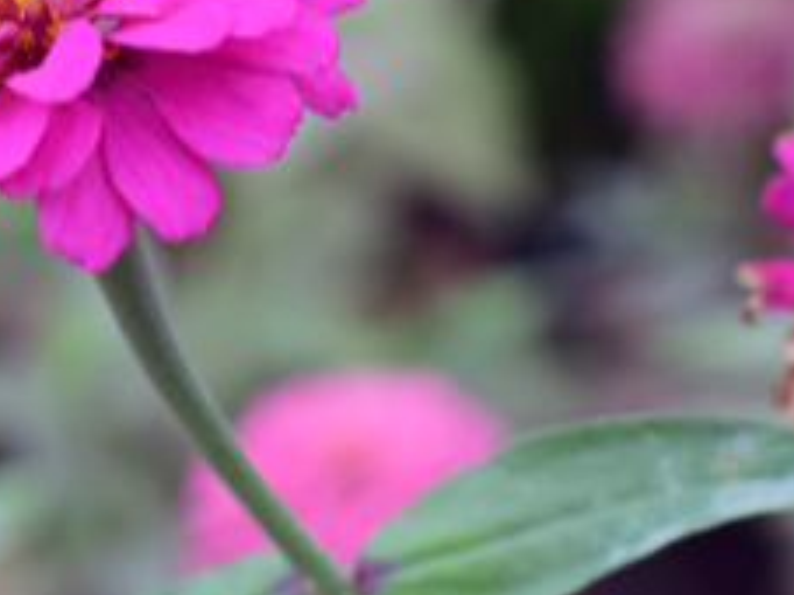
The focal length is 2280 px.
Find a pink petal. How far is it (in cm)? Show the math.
Position in the image: (222, 106)
Endpoints: (127, 71), (292, 134)
Apparent size = √((292 − 127)² + (134 − 71)²) = 177 px
Actual size ≈ 1.8 cm
Distance from the camera = focal length × actual size ÷ apparent size = 2280 × 1.8 ÷ 177 = 23.2 cm
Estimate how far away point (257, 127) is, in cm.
22.6
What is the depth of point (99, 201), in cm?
22.3
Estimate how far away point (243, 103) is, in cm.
22.9
